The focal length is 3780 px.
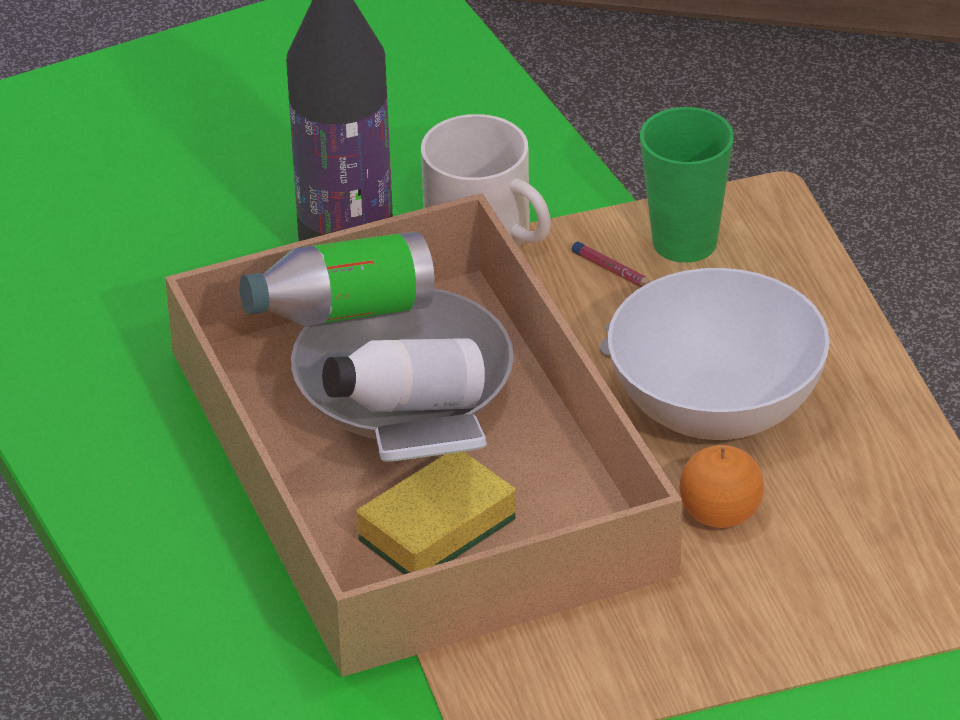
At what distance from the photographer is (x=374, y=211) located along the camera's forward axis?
2958 millimetres

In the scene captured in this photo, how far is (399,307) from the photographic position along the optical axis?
2857 mm

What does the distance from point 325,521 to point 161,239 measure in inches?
14.43

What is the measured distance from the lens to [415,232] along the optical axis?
2.871 m

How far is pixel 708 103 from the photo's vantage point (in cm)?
448.2

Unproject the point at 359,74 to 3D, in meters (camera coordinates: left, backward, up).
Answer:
(0.091, -2.869, 0.217)

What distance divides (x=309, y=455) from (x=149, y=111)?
46.0cm

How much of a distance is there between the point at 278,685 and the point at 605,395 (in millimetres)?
327

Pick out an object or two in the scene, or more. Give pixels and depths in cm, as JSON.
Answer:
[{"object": "cup", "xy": [686, 180], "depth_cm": 292.6}, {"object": "mug", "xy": [485, 169], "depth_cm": 304.1}]

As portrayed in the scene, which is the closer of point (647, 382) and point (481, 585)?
point (481, 585)

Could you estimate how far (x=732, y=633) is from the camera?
2.679 meters

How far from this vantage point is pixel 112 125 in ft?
10.323

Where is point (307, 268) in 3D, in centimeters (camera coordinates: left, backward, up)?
(12.9, -281.9, 6.8)

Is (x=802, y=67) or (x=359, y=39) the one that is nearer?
(x=359, y=39)

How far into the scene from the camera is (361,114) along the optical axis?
2890mm

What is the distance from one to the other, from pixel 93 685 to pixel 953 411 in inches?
38.44

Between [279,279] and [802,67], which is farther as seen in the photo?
[802,67]

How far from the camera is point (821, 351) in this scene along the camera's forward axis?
282.8 centimetres
